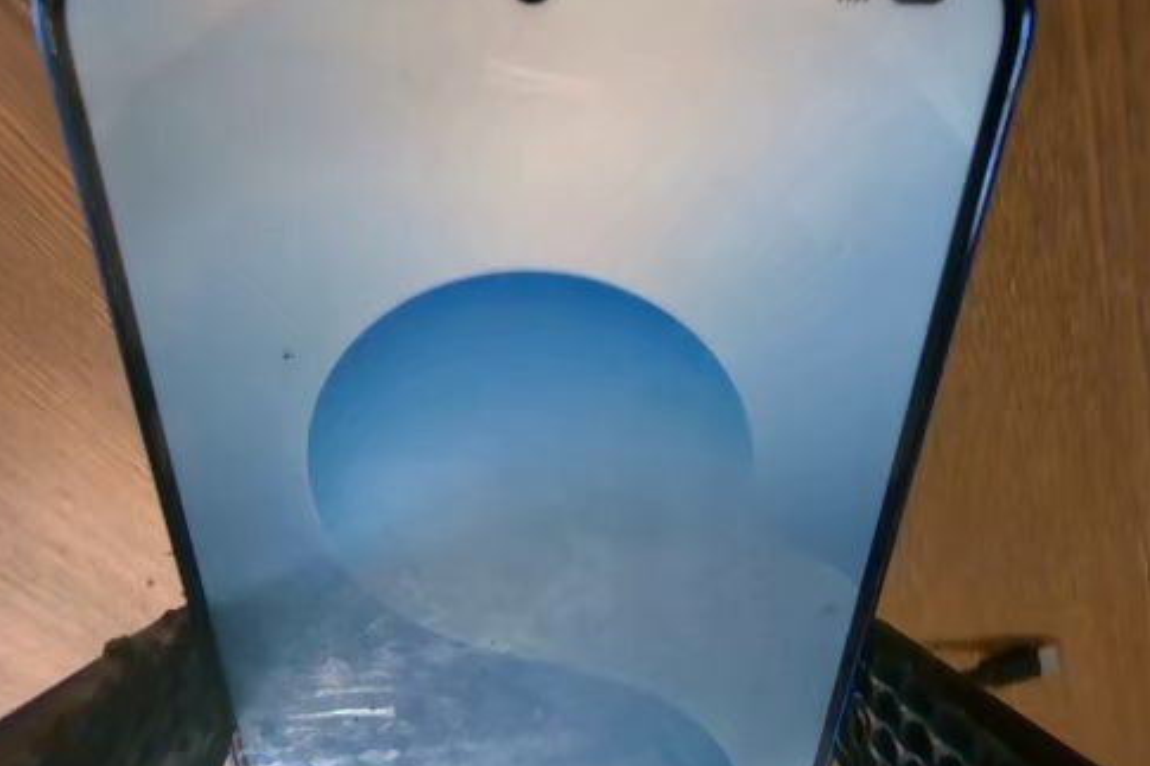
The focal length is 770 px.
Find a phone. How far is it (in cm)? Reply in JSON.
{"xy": [534, 207], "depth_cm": 6.7}
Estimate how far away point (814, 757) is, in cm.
9.6
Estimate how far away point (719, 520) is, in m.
0.081
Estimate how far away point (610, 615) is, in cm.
8.8
